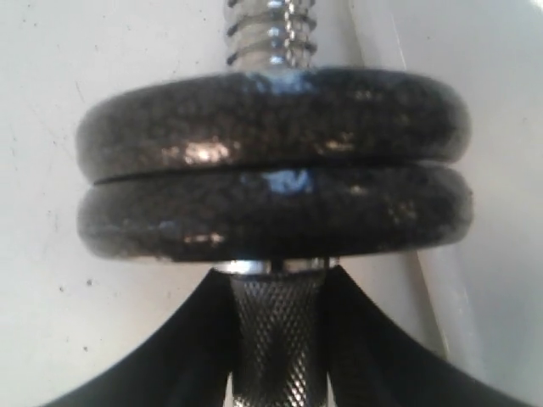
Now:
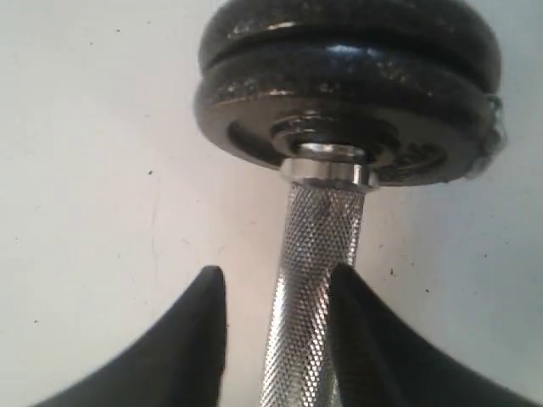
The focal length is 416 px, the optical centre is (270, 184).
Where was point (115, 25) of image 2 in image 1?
out of view
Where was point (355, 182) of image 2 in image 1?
moved
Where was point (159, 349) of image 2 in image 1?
on the gripper
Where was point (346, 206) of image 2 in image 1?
moved
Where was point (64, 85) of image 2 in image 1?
out of view
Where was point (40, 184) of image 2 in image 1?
out of view
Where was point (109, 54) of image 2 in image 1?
out of view
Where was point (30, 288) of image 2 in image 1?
out of view
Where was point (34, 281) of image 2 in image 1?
out of view
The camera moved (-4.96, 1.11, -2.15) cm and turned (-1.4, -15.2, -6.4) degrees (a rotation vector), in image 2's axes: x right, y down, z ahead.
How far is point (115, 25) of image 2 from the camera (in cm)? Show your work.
Match in image 1: out of view, so can't triangulate
Depth ~ 20.5 cm
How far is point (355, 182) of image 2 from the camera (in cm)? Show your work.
Match in image 1: it moved, so can't triangulate
Depth ~ 11.3 cm
